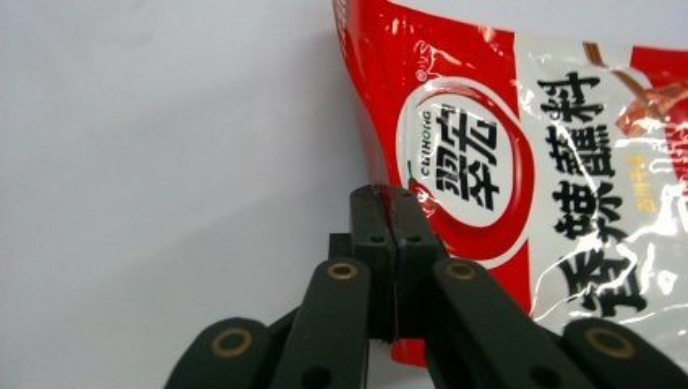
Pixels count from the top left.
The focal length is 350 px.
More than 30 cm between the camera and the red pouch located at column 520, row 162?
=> No.
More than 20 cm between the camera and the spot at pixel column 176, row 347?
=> No.
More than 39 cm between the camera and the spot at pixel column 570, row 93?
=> No.
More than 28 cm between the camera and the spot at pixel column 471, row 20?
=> No.
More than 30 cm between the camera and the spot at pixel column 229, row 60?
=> No.
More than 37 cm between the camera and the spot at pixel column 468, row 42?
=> No.
